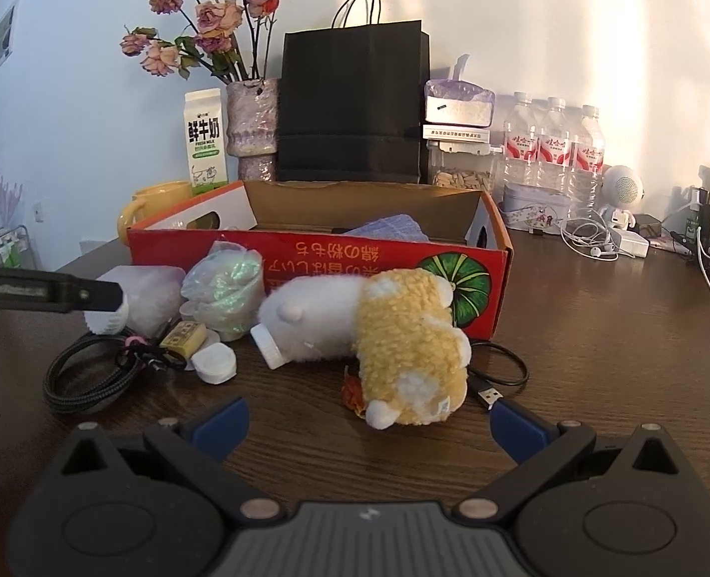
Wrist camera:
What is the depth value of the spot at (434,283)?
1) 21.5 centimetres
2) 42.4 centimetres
1)
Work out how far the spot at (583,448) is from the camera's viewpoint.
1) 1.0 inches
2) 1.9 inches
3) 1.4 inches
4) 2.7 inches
4)
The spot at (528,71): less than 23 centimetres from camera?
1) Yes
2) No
2)
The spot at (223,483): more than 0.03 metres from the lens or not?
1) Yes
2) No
1)
